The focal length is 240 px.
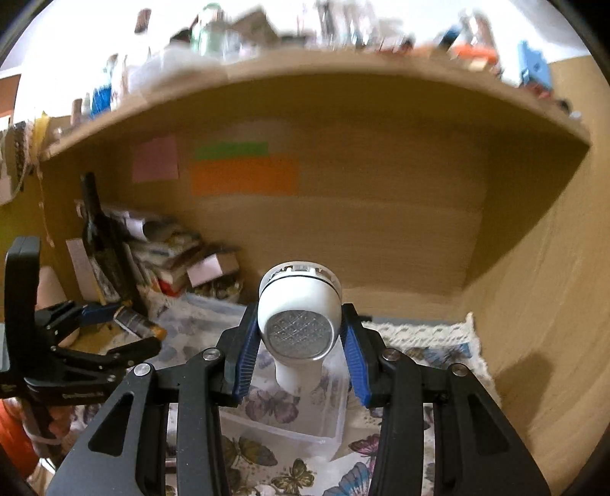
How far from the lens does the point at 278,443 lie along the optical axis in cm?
19.6

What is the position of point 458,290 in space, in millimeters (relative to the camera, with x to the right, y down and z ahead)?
(298, 69, 364)

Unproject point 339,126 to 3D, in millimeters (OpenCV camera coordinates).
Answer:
(59, -186, 305)

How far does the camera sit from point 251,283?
0.456 metres

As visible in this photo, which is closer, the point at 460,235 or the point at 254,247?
the point at 460,235

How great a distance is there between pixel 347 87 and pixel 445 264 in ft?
1.095

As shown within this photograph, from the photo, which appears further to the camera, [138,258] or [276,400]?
[138,258]

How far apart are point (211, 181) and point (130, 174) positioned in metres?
0.239

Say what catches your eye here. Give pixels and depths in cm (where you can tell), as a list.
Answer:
- lighter [139, 324]: 18.2 cm
- white lint shaver [299, 317]: 10.0 cm
- clear box [289, 420]
- cluttered shelf [305, 65]: 11.0 cm

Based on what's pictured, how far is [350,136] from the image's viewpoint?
30.9cm

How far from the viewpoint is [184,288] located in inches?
15.50

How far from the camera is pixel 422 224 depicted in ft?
1.109

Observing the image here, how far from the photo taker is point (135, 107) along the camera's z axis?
0.455ft

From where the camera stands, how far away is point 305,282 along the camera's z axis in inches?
3.98

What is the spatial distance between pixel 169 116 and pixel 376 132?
0.908ft

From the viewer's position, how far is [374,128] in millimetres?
295

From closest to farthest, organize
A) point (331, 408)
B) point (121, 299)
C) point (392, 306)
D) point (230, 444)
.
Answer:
point (230, 444), point (331, 408), point (121, 299), point (392, 306)

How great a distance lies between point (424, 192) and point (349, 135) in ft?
0.470
